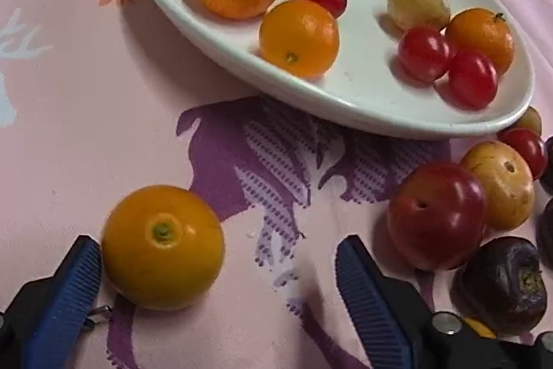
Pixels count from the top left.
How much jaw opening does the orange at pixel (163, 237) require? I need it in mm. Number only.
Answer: 35
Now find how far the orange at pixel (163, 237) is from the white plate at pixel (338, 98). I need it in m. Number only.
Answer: 0.078
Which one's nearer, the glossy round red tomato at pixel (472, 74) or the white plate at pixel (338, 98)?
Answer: white plate
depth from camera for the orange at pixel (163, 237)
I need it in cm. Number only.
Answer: 10.4
